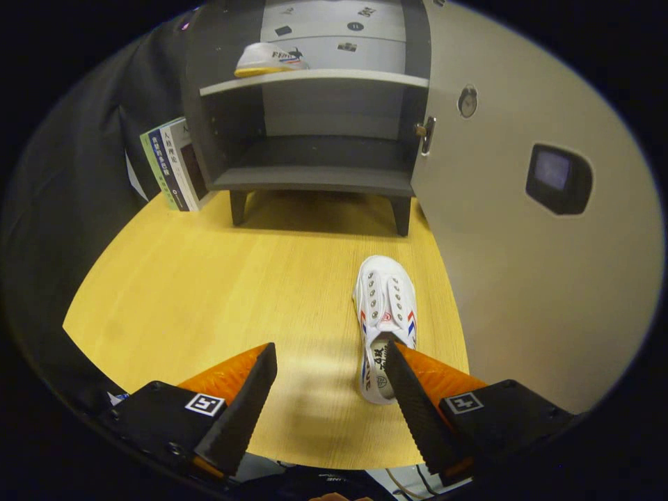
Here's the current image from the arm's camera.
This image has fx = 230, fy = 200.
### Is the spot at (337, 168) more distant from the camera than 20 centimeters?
Yes.

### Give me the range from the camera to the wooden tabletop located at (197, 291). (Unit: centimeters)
33.1 centimeters.

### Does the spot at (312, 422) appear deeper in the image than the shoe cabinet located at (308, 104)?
No.

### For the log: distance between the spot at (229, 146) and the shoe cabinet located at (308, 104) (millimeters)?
249 millimeters.

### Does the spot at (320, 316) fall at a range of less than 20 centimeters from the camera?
No.

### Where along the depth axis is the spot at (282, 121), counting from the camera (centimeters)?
49.4 centimeters.

